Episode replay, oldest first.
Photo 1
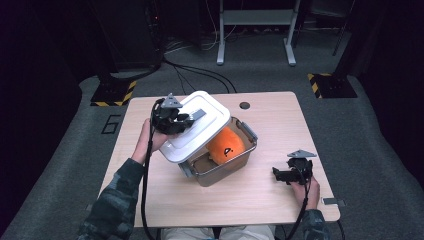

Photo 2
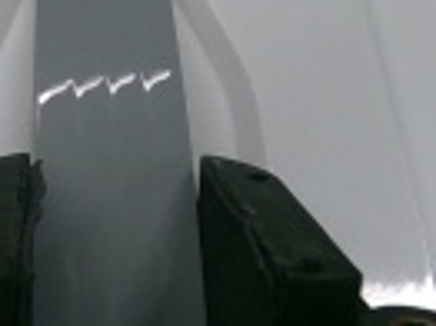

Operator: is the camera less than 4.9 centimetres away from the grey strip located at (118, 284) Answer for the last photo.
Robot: No.
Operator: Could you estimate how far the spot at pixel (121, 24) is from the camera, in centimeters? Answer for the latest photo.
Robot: 12.2 centimetres.
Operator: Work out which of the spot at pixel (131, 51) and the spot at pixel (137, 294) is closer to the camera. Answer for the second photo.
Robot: The spot at pixel (137, 294).
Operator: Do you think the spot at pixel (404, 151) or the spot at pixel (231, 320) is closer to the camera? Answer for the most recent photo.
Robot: The spot at pixel (231, 320).
